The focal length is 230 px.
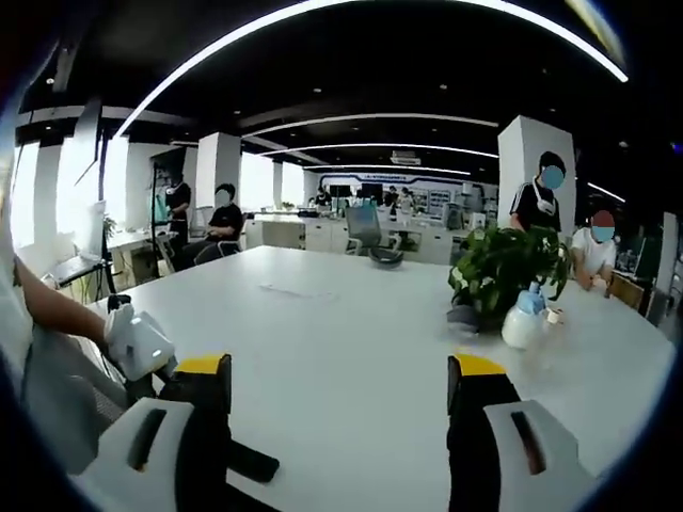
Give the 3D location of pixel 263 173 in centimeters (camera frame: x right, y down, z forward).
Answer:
(-199.9, -215.9, 532.8)

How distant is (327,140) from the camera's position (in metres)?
5.301

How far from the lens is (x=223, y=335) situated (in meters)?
0.472

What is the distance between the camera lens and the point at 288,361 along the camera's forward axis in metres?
0.415

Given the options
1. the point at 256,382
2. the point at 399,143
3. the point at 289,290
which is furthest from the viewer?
the point at 399,143

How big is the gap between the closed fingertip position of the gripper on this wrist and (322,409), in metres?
0.257

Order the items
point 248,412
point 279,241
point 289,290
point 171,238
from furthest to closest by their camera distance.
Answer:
point 279,241 → point 171,238 → point 289,290 → point 248,412

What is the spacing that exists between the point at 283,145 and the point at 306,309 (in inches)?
229.14

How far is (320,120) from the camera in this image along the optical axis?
4027 mm

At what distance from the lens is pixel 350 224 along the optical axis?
2610 mm

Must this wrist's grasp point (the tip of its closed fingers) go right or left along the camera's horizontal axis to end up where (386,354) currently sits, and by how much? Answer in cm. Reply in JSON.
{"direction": "right", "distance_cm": 8.9}

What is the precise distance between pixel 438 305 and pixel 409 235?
2.265 meters

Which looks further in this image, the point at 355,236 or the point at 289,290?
the point at 355,236

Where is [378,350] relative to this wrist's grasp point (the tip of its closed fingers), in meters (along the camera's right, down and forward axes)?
(0.073, 0.153, 0.335)

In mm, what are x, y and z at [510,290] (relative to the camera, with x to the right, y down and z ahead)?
(429, 87, 442)

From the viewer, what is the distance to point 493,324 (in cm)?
50.5

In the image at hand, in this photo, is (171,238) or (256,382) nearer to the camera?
(256,382)

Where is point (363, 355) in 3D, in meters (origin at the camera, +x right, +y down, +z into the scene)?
(0.049, 0.210, 0.441)

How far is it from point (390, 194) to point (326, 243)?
238.7 cm

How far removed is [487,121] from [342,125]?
10.567 feet

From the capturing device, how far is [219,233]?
251.7 centimetres

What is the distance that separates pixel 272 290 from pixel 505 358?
0.747 m

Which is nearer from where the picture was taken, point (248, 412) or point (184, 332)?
point (248, 412)

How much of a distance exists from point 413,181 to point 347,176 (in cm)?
172.2

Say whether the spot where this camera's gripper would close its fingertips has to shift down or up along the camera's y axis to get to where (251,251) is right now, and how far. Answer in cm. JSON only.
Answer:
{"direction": "up", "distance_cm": 8.8}

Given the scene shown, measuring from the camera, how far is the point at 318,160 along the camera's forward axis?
575.9cm

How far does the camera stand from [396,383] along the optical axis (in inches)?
13.98
